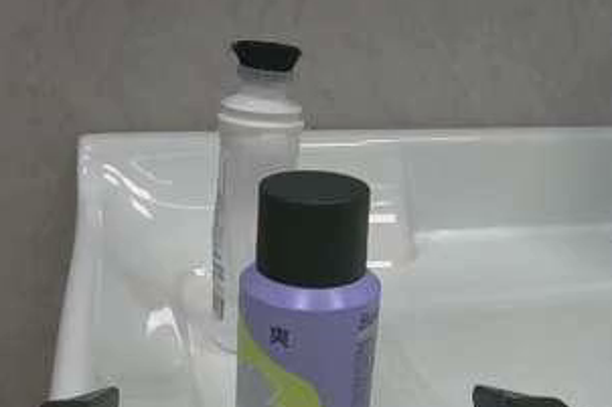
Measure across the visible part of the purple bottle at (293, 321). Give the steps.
Real size: about 4.2 cm
Opposite edges: (237, 320), (377, 323)
Apparent size = sqrt((377 - 237)^2 + (323 - 320)^2) = 140 px
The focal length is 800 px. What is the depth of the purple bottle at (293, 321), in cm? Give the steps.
Depth = focal length * real size / apparent size = 800 * 4.2 / 140 = 24.0 cm
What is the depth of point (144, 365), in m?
0.34
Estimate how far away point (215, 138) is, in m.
0.53
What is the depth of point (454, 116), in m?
0.56
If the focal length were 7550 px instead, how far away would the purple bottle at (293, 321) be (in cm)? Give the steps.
Depth = focal length * real size / apparent size = 7550 * 4.2 / 140 = 226.5 cm
